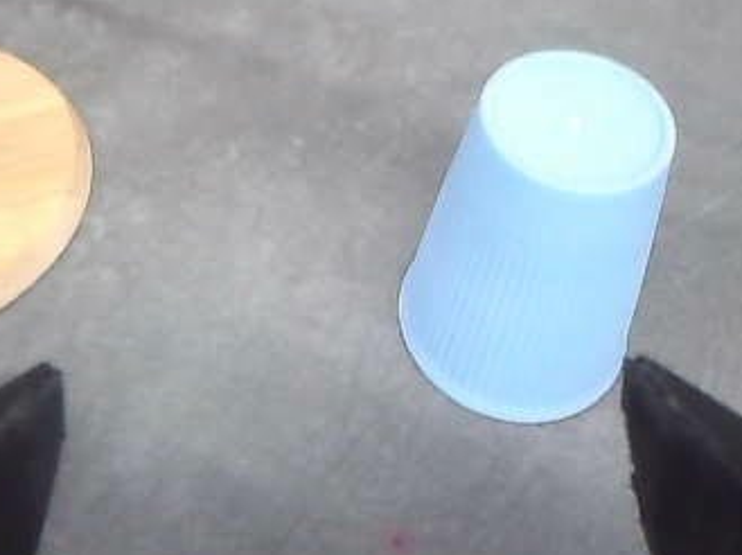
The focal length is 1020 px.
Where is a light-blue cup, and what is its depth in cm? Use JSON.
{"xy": [528, 271], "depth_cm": 30.0}
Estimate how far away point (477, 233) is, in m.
0.305
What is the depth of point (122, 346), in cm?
35.8
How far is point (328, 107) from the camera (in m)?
0.438
